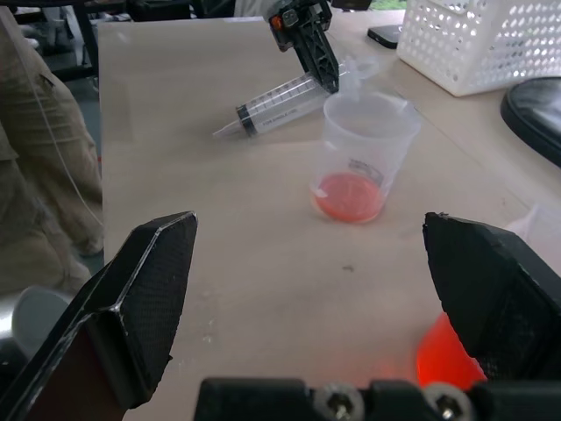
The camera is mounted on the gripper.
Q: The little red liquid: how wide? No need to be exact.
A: around 2 in
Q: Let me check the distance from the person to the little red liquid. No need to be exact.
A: around 32 in
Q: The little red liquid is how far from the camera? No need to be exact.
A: around 11 in
